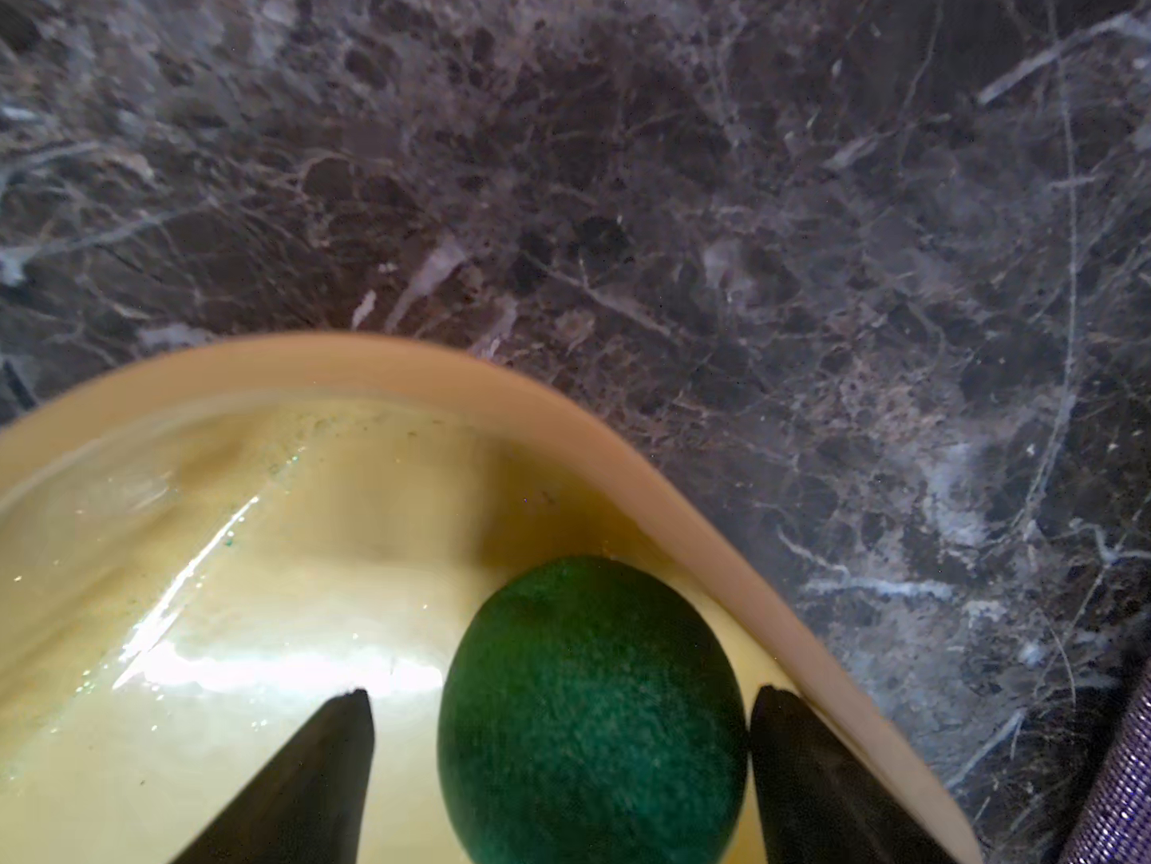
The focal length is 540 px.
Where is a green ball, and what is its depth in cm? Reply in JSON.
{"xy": [589, 714], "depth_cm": 8.1}
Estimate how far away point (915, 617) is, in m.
0.154
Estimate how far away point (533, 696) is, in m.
0.083
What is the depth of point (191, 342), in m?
0.107
